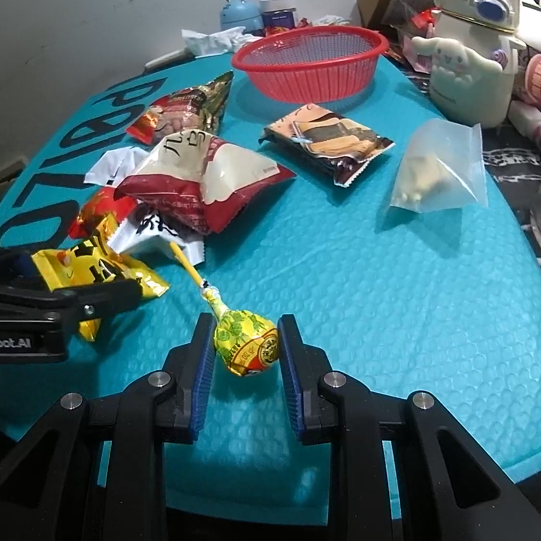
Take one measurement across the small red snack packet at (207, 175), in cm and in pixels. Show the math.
Physical size ≈ 5.9 cm
Edges: (185, 223), (225, 140)
Apparent size = √((225 − 185)² + (223 − 140)²) = 92 px
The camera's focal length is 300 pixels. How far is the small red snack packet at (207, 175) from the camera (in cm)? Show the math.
Depth = focal length × physical size ÷ apparent size = 300 × 5.9 ÷ 92 = 19.2 cm
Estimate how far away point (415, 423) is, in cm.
5.6
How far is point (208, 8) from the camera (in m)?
0.48
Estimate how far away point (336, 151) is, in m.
0.20
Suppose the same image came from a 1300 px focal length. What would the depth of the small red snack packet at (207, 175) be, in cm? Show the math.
Depth = focal length × physical size ÷ apparent size = 1300 × 5.9 ÷ 92 = 83.4 cm
